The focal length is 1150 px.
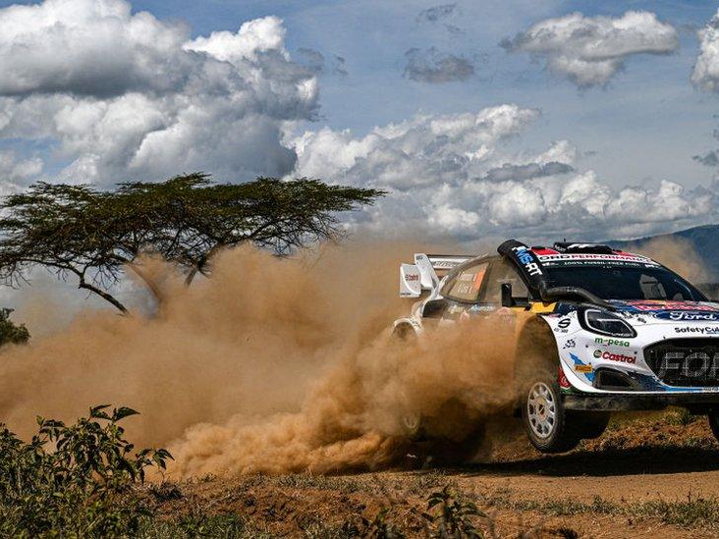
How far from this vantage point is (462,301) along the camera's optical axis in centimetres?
1175

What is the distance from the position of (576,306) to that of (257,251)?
966cm

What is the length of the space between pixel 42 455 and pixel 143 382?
906cm

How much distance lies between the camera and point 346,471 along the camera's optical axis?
12585 mm

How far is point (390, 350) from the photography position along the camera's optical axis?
1250 cm

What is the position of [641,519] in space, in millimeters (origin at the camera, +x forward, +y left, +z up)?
(7129, -1765, -1566)

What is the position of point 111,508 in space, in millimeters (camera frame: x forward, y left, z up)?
(6577, 1415, -1362)

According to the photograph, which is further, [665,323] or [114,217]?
[114,217]

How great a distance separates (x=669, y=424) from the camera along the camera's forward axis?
44.1 ft

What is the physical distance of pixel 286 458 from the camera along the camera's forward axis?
1269 centimetres

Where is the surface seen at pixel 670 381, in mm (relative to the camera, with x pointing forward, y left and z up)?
(9707, -2647, -954)

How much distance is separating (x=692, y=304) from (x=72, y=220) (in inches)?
1186

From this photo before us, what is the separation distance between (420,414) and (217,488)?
108 inches

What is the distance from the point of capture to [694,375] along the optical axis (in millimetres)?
9756

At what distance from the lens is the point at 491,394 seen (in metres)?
10.8

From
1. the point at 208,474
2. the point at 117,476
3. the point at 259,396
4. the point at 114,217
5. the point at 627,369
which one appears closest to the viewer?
the point at 117,476

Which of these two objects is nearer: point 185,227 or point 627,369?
point 627,369

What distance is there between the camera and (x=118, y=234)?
3810cm

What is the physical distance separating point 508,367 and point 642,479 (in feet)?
5.17

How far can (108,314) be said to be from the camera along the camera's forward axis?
20.0m

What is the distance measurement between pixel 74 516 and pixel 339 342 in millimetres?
9248

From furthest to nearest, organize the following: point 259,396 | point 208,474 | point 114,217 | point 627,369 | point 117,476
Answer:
point 114,217, point 259,396, point 208,474, point 627,369, point 117,476
